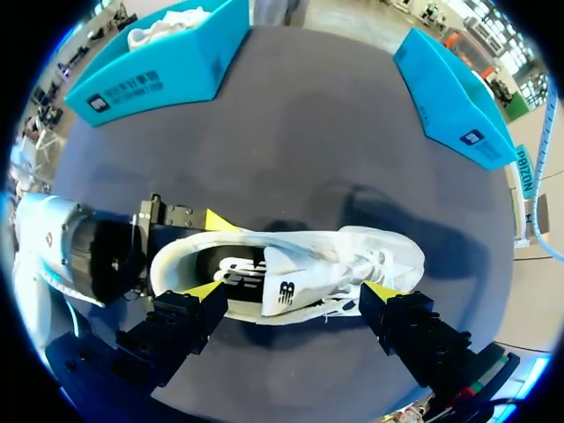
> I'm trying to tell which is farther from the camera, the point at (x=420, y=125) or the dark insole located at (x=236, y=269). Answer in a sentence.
The point at (x=420, y=125), it's more distant.
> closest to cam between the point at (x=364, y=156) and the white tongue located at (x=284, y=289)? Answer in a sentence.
The white tongue located at (x=284, y=289) is closer.
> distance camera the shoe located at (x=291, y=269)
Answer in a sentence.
I'd estimate 12.2 centimetres.
